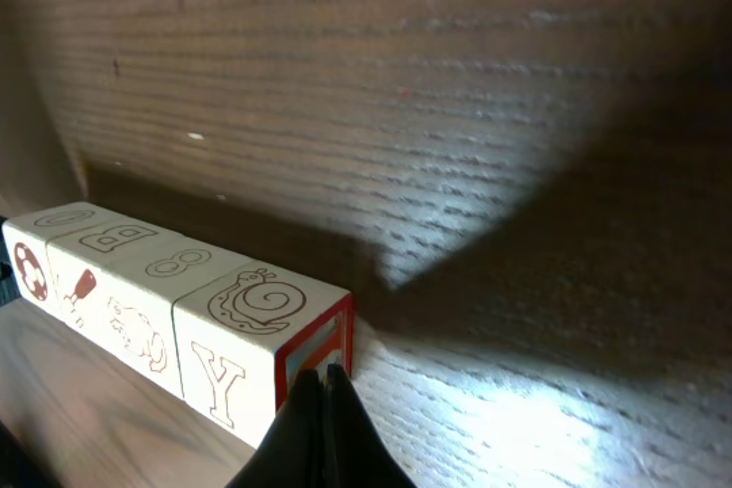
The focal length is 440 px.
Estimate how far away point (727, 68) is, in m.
0.055
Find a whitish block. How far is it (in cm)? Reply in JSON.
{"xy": [263, 324], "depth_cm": 9.1}
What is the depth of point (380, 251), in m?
0.095
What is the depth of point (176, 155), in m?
0.126
